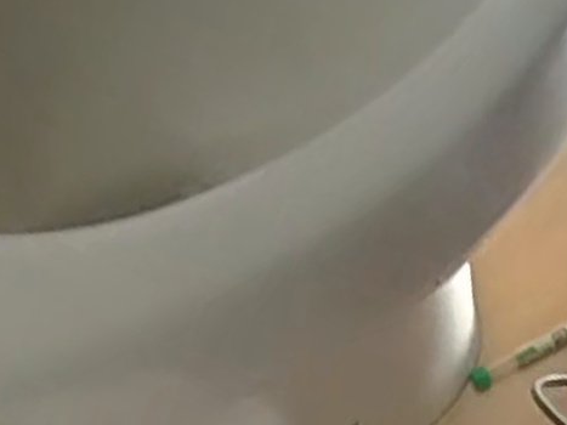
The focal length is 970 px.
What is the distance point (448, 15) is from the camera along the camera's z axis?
555 millimetres

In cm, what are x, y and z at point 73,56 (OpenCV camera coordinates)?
(-12.5, -9.4, 58.5)

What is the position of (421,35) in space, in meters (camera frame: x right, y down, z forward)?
(0.083, -0.106, 0.567)

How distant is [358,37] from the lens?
0.58m

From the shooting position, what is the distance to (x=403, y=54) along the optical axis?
0.57 metres

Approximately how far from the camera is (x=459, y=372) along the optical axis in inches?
27.75

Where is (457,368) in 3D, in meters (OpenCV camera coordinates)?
(0.125, 0.111, 0.696)

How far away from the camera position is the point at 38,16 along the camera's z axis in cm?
57.4

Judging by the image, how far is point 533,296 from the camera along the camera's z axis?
712 millimetres

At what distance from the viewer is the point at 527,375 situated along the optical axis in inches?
27.70

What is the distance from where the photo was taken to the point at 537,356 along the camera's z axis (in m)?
0.71

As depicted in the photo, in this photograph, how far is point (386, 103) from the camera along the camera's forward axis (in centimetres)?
33.7
